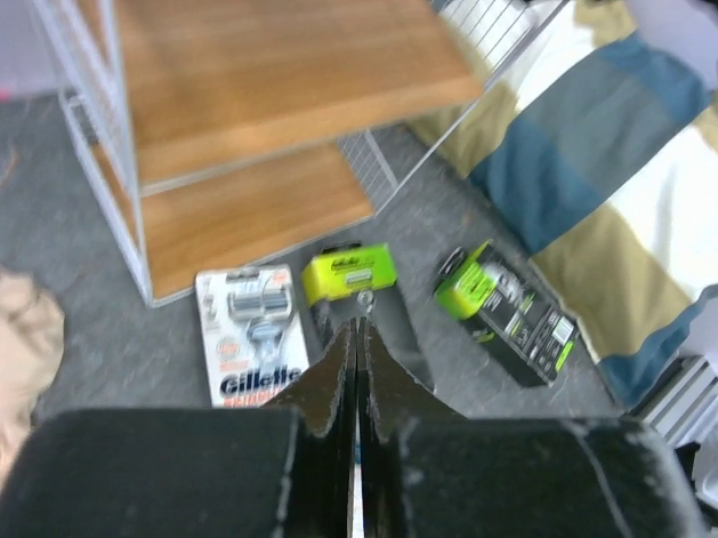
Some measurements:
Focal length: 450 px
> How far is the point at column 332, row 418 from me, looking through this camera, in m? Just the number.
0.070
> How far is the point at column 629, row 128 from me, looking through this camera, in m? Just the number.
0.571
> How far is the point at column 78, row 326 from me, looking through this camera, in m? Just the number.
0.438
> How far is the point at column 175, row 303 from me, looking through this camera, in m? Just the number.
0.479
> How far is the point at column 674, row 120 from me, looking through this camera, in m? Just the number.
0.565
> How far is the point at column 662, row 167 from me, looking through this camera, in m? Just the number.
0.558
